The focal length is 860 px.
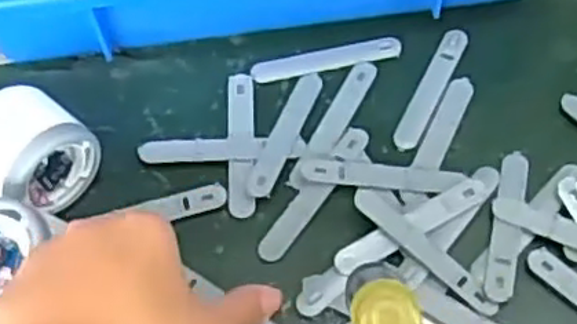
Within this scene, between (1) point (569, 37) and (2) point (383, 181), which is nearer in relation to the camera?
(2) point (383, 181)

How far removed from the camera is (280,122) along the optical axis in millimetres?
513

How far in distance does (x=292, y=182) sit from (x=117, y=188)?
10.2 centimetres

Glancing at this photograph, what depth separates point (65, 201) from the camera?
0.49 meters

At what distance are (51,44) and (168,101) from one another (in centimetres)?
7.8

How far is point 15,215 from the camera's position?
1.394ft

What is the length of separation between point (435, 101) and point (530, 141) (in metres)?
0.06

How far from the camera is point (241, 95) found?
0.52m

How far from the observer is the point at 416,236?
464 millimetres

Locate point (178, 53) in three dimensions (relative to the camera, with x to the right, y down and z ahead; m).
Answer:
(-0.070, -0.069, 0.547)

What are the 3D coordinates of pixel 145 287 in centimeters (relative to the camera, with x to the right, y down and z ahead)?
(-6.1, 5.4, 37.0)

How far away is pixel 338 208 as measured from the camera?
479 millimetres

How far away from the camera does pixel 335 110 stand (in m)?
0.52

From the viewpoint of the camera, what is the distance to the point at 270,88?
52.7cm

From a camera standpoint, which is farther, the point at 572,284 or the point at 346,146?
the point at 346,146

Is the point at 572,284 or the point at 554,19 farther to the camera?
the point at 554,19

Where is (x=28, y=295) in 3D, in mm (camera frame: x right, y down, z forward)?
(-109, 56, 363)

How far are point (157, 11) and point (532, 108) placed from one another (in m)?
0.23

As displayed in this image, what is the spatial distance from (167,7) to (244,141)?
0.310ft

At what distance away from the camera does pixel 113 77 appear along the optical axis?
53.4 centimetres

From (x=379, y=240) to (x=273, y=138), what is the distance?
9.2 cm
